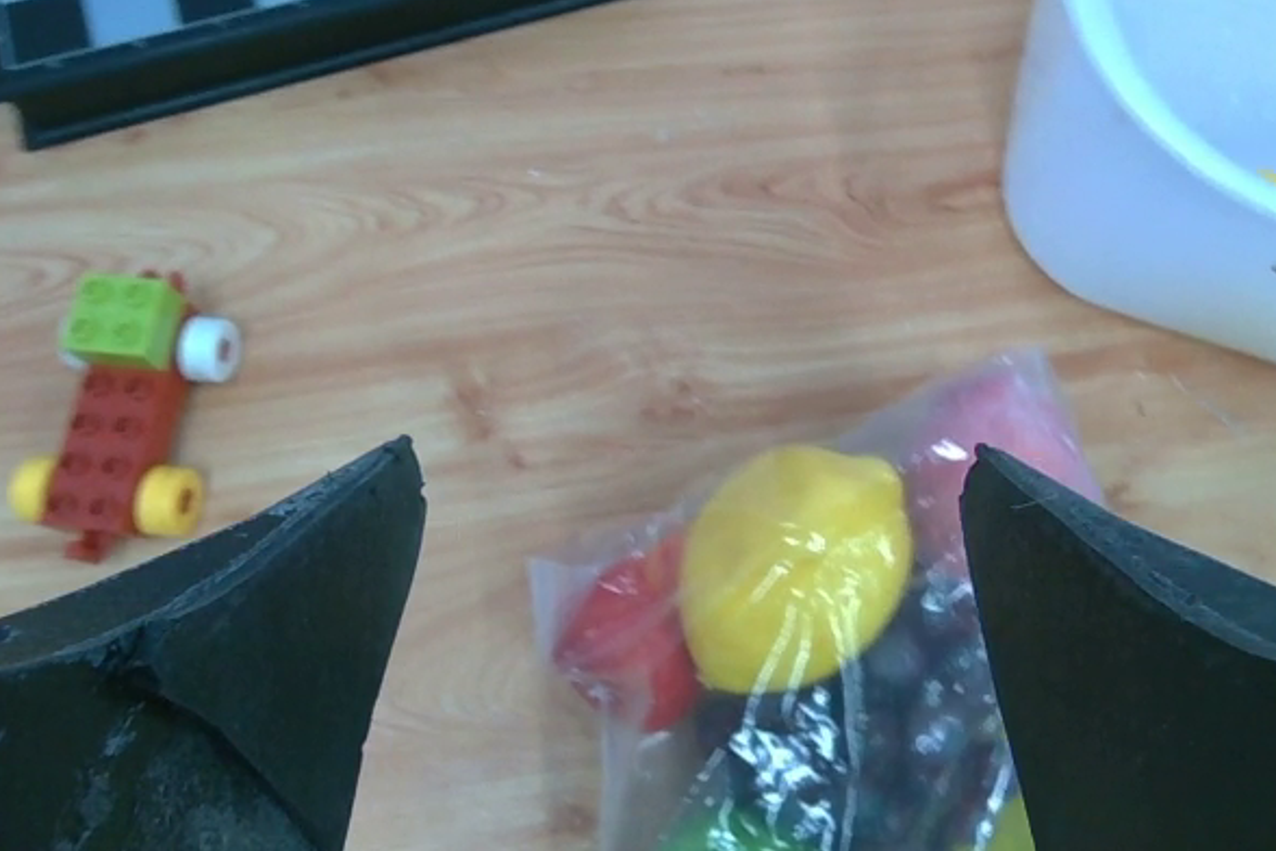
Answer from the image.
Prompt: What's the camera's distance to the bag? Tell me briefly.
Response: I'd say 286 millimetres.

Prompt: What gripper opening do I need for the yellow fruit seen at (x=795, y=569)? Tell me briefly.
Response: 72 millimetres, roughly.

